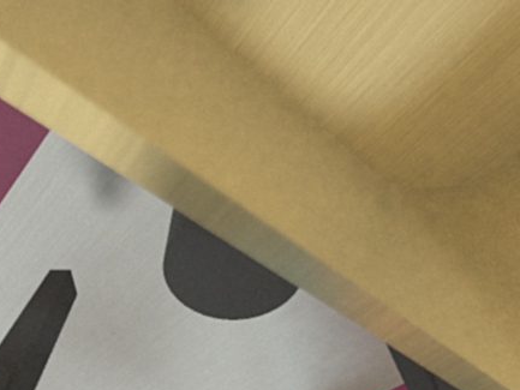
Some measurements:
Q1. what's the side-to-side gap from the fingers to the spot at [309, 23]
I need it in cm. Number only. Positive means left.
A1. -2.4

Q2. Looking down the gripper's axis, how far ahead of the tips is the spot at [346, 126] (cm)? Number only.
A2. 2.3

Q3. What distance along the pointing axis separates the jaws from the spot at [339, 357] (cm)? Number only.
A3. 3.0

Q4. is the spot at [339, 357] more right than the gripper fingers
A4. Yes

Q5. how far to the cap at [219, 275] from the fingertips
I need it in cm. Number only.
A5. 0.7

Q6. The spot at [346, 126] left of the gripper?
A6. No

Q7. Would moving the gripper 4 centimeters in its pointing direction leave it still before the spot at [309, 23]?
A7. No

